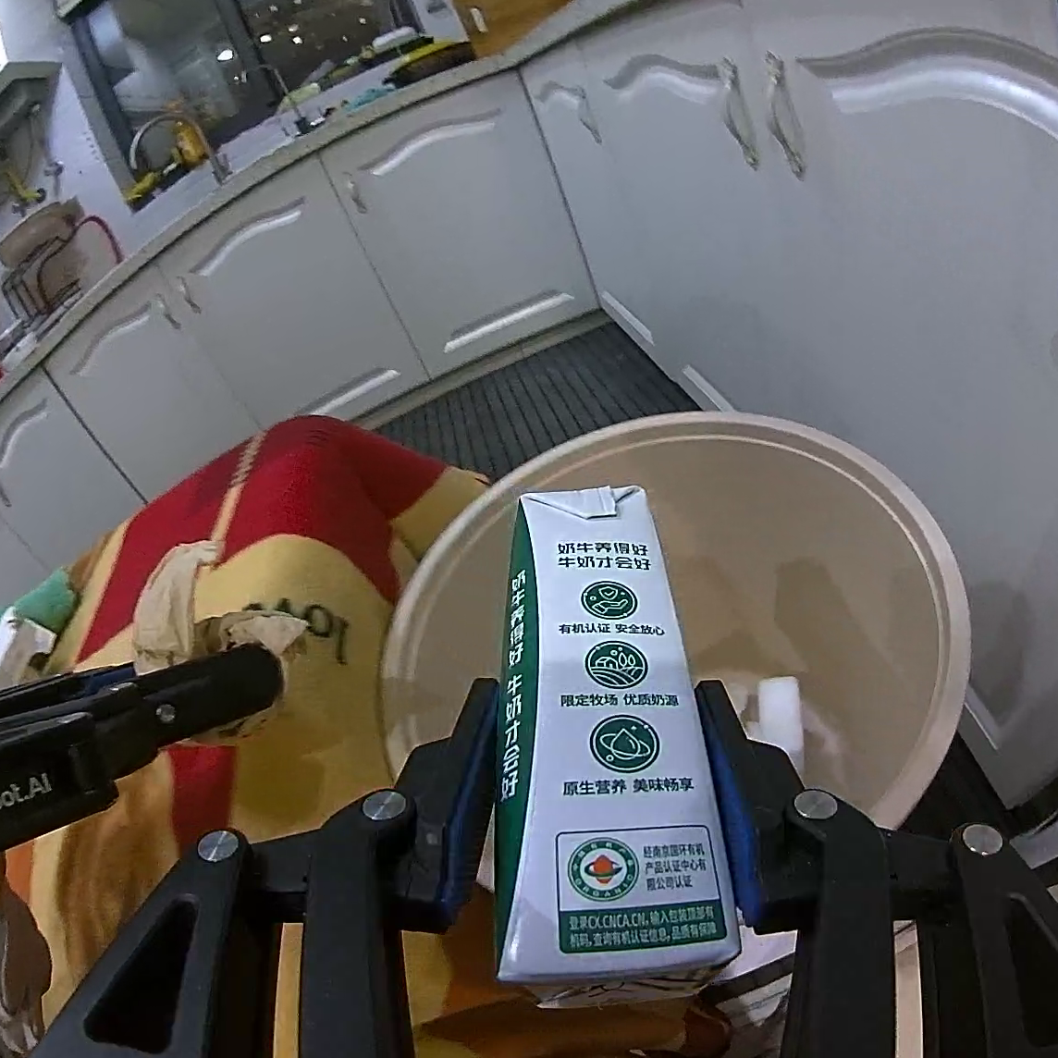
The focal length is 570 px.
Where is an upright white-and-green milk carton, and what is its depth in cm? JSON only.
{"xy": [615, 730], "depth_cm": 9.4}
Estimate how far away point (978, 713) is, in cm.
44.2
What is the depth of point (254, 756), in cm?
16.5
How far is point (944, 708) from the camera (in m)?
0.171
